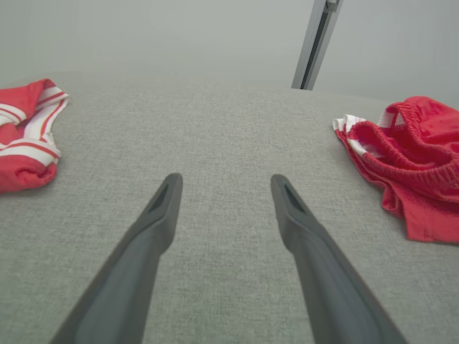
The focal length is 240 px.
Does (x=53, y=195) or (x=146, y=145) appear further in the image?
(x=146, y=145)

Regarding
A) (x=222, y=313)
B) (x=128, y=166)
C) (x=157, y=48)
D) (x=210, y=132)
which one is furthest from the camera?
(x=157, y=48)

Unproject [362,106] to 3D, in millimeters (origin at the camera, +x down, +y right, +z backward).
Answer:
(-105, 210, -360)

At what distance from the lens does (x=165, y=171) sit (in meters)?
0.210

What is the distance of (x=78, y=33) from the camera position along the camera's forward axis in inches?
24.50

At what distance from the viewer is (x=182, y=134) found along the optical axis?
25.4cm

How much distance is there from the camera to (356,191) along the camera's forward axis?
20.9cm

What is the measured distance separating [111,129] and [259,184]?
0.170 meters

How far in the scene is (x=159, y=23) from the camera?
60.6cm

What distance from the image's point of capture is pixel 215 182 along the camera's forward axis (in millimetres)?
204

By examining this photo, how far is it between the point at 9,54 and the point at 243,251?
918 mm

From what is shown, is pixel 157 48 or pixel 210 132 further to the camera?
pixel 157 48

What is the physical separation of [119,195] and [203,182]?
68mm

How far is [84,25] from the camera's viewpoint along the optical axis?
60.8 cm

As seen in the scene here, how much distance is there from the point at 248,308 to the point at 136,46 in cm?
72.1

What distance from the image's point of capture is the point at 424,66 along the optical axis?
0.664 meters

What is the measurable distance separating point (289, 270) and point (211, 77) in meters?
0.653

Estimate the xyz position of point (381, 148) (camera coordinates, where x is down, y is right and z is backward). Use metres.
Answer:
(-0.022, 0.140, -0.210)

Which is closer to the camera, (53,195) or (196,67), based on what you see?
(53,195)

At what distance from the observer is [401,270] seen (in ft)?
0.526

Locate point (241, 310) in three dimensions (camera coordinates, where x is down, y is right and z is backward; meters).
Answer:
(0.081, 0.007, -0.137)

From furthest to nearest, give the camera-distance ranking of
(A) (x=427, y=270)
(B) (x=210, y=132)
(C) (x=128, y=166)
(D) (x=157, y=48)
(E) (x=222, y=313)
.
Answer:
1. (D) (x=157, y=48)
2. (B) (x=210, y=132)
3. (C) (x=128, y=166)
4. (A) (x=427, y=270)
5. (E) (x=222, y=313)

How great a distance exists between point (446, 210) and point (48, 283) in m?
0.288
